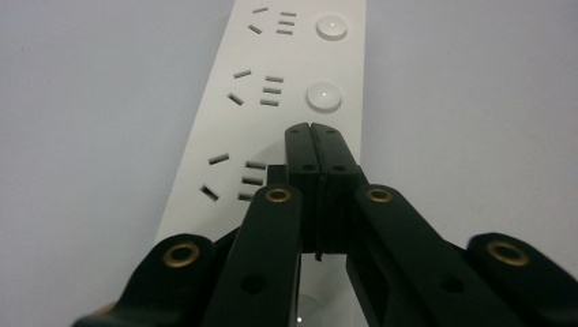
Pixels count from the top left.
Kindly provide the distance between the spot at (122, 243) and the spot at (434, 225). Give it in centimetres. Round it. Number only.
14
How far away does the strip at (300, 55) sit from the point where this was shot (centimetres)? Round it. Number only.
14
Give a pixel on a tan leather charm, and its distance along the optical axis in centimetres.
not in frame
